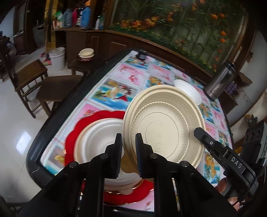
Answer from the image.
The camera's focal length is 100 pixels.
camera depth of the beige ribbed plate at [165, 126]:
164 mm
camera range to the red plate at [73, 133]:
183 mm
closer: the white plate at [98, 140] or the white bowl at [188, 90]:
the white plate
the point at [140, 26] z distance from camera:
983 mm
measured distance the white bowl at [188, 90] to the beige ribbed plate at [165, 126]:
364 mm
